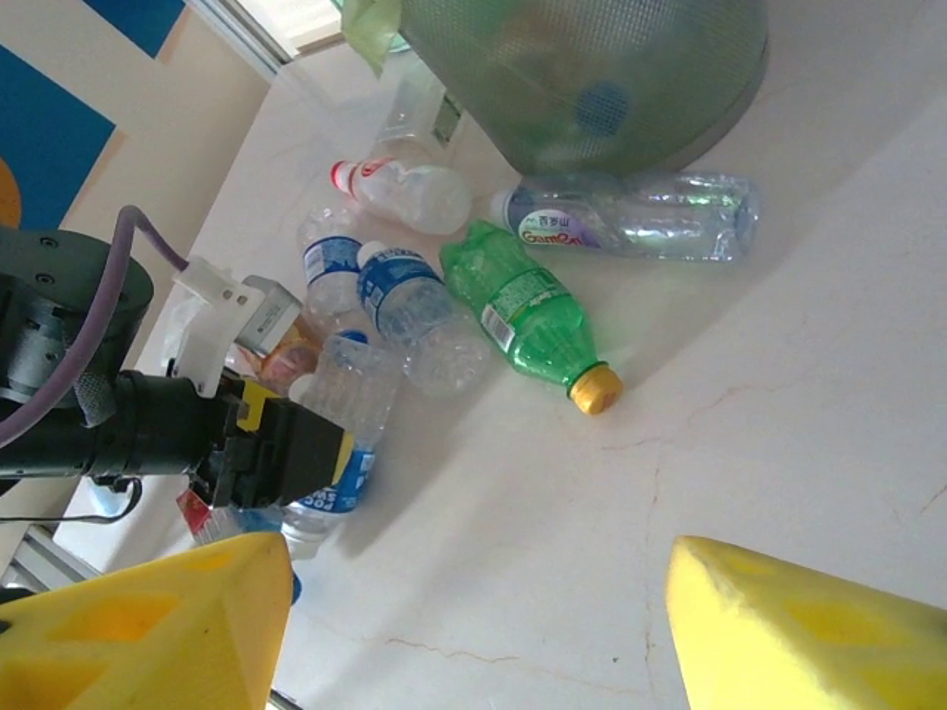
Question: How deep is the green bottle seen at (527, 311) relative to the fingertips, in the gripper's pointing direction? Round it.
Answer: Approximately 26 cm.

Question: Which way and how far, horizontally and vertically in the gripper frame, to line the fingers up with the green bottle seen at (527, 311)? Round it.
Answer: You'd move 3 cm right and 6 cm down.

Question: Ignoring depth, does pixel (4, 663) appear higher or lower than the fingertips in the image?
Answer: In the image, pixel (4, 663) appears lower than the fingertips.

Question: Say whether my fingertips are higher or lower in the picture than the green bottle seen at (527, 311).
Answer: The fingertips are lower in the picture.

